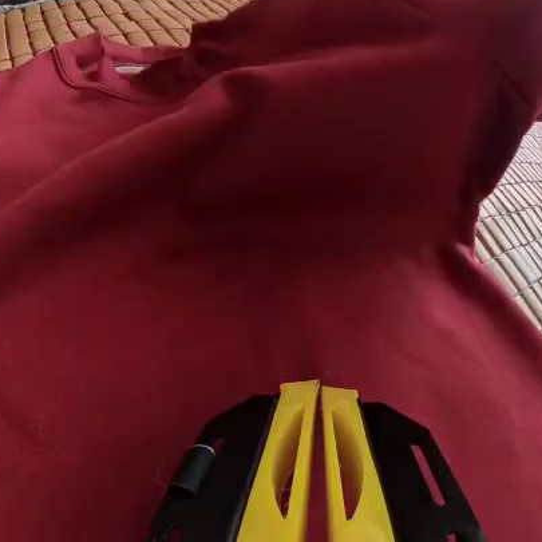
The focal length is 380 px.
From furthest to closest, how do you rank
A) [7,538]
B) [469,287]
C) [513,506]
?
[469,287]
[513,506]
[7,538]

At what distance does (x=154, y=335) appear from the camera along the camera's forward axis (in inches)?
7.64

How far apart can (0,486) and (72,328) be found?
3.35 inches

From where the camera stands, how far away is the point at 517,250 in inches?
14.74

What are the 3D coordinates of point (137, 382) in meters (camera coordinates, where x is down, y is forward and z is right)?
(0.051, 0.177, -0.068)

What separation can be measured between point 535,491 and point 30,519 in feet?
1.005

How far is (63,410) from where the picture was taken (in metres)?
0.160

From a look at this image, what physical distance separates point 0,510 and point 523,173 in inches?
28.22

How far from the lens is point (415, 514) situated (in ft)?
0.215

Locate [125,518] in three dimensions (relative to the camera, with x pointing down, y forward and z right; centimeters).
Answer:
(10.2, 13.6, -6.9)

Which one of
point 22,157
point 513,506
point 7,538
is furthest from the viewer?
point 22,157

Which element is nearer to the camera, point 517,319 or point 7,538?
point 7,538

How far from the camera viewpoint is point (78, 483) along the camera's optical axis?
0.463 ft

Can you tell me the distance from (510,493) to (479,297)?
0.158 meters

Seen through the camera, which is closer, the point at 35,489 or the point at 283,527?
the point at 283,527

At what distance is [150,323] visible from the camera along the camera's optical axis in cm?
19.7

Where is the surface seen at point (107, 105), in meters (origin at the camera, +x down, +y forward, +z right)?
(-0.141, 0.293, -0.134)

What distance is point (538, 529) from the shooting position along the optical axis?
0.171 m

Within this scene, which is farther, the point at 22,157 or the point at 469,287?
the point at 469,287

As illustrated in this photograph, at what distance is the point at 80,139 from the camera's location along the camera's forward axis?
26.2 cm

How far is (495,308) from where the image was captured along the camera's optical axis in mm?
278

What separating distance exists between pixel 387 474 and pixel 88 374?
6.01 inches

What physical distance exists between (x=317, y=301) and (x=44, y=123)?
0.811 ft
